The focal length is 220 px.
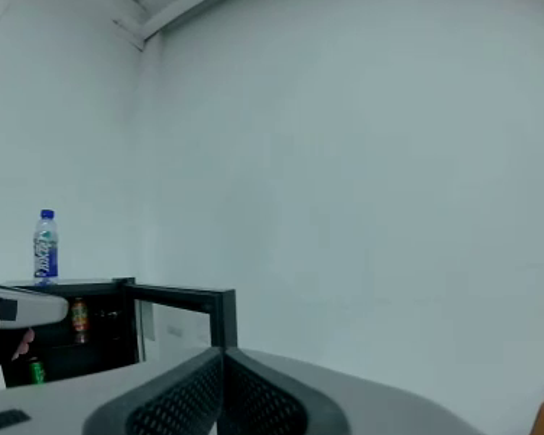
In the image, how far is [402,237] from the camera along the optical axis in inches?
25.57

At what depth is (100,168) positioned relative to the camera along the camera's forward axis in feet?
2.887

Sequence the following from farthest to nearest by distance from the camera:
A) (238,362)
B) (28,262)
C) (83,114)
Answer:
(83,114) → (28,262) → (238,362)

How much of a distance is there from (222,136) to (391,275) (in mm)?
841

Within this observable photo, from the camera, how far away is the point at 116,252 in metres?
0.897

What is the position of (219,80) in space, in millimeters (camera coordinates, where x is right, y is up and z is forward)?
(-237, 692, 992)

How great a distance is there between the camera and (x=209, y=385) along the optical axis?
0.263ft

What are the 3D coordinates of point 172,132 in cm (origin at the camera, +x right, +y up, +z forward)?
(-49.7, 45.8, 103.5)

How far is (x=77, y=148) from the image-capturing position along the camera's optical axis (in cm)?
77.0

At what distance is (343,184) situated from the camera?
73.6 centimetres

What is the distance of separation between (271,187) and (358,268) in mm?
413

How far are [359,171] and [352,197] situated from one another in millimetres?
91

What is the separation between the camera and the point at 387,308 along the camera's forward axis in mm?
630

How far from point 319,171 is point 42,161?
1117 mm

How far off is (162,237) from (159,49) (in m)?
1.338

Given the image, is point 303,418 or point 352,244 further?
point 352,244

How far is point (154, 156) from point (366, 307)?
3.877ft

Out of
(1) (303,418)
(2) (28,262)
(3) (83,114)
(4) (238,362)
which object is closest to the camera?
(1) (303,418)

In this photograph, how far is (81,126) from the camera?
79.6 centimetres

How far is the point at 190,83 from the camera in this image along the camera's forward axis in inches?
41.65

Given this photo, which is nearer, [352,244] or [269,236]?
[352,244]

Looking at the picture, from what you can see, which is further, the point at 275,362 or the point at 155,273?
the point at 155,273

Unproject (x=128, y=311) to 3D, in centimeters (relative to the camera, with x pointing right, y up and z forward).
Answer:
(-38.9, -25.5, 47.9)
